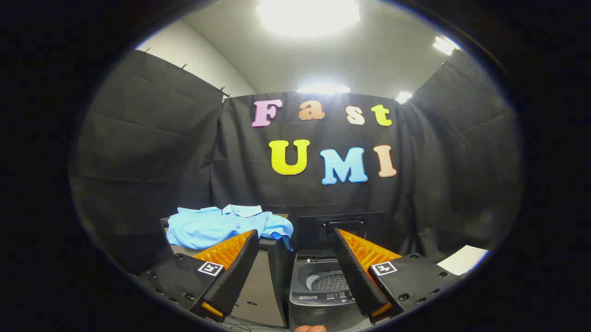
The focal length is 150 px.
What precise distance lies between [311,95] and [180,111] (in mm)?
1161

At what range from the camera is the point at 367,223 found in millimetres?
502

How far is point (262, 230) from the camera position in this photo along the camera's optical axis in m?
0.366

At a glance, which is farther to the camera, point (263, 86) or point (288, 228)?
point (263, 86)

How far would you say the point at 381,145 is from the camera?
1114mm

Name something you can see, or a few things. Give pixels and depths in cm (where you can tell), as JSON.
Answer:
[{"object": "perforated metal drum", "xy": [328, 282], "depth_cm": 38.1}, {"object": "dark top-loading washing machine", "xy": [318, 297]}, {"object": "white sheet", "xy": [463, 259]}, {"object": "light blue shirt", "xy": [221, 226], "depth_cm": 33.3}, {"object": "stand", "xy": [258, 281]}]

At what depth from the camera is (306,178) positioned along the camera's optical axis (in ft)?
3.646

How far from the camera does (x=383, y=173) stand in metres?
1.066

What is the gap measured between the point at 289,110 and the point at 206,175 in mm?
927

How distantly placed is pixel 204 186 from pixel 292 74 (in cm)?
276.1

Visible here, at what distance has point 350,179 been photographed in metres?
1.078

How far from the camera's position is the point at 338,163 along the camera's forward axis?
111.1cm

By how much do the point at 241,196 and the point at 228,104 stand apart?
1.007 metres

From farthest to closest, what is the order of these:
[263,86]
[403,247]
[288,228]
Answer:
1. [263,86]
2. [403,247]
3. [288,228]

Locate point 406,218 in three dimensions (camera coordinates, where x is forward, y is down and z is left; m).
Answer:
(0.969, 0.440, -0.894)

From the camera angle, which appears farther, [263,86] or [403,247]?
[263,86]

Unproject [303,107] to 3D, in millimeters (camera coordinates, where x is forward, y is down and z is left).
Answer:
(1242, -673, -39)

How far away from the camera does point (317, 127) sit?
1.191 m
